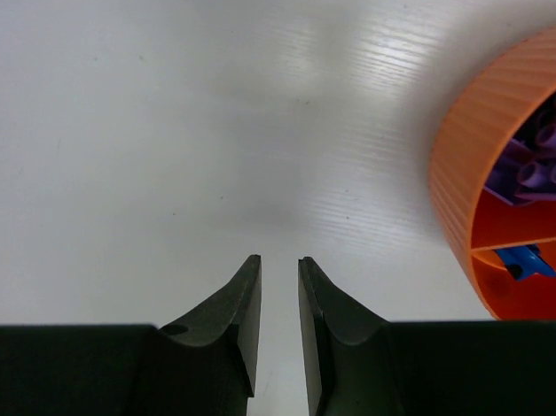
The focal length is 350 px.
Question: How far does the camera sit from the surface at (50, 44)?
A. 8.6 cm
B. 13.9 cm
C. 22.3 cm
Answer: C

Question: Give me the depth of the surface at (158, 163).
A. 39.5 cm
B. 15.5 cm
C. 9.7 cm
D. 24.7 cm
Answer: D

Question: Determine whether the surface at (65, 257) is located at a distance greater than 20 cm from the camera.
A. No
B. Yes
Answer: B

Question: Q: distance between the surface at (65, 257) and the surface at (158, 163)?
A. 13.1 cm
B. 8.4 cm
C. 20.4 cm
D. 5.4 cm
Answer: A

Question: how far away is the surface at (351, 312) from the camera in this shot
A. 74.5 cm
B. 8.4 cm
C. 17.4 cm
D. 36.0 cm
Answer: B

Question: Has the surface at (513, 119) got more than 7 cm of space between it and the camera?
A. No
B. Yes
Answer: B

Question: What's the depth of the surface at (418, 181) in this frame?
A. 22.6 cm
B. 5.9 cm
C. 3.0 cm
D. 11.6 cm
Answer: A

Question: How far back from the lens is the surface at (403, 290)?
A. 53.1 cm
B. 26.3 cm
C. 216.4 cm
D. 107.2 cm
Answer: B

